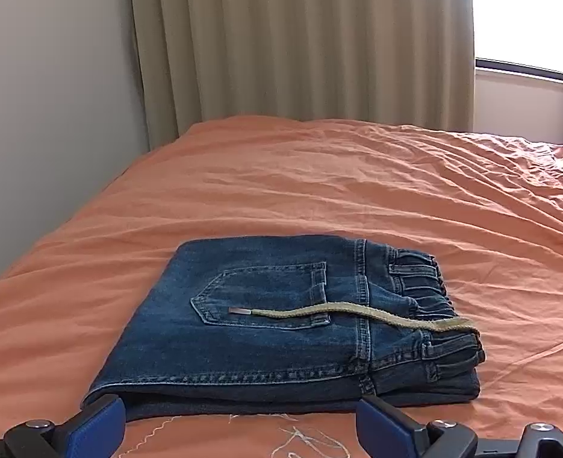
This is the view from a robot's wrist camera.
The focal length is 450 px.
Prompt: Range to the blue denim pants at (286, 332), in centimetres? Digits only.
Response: 36.7

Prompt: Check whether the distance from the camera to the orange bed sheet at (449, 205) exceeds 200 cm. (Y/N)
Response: N

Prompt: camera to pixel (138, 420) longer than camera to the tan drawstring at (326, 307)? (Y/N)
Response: N

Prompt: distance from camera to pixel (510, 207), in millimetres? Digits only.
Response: 734

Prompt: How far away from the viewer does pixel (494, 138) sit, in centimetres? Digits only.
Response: 114.2

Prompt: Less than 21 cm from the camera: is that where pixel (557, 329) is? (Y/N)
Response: N

